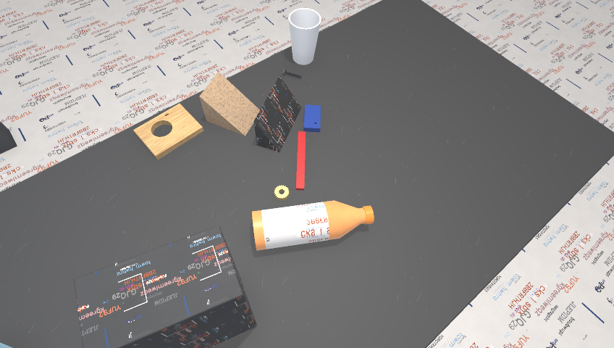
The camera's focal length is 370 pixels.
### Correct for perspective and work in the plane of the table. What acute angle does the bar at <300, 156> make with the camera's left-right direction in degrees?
89 degrees

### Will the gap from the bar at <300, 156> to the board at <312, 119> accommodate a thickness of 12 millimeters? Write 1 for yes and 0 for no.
0

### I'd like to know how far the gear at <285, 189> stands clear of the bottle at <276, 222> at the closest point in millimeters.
35 millimeters

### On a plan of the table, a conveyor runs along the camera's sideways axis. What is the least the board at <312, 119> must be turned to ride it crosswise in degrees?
2 degrees

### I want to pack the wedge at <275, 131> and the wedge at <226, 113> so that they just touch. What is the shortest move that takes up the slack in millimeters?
27 millimeters

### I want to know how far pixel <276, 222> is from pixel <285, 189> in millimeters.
103 millimeters

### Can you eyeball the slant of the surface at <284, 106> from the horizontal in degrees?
57 degrees

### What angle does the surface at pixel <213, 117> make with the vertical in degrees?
0 degrees

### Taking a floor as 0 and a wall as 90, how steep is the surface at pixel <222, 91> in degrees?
40 degrees

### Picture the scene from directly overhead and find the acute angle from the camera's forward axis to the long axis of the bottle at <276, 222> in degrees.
76 degrees

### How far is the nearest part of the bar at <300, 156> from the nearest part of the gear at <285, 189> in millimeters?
14 millimeters

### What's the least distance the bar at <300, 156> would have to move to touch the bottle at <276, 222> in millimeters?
50 millimeters

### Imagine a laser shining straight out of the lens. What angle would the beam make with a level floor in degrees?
59 degrees

